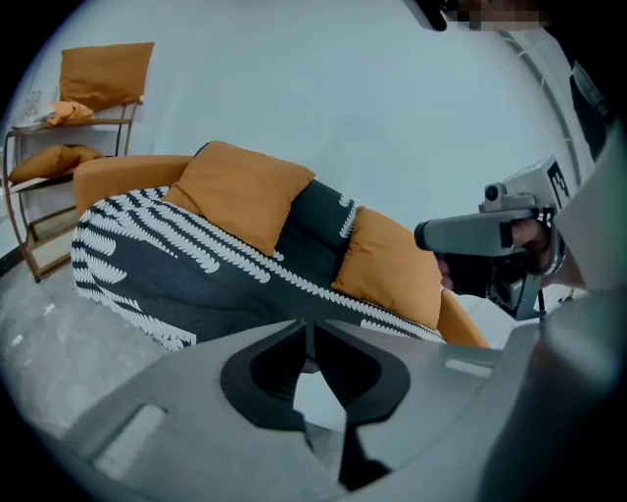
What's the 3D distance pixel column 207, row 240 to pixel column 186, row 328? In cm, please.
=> 27.0 centimeters
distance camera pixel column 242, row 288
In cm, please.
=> 32.2 centimeters
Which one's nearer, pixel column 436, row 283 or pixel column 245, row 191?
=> Pixel column 245, row 191
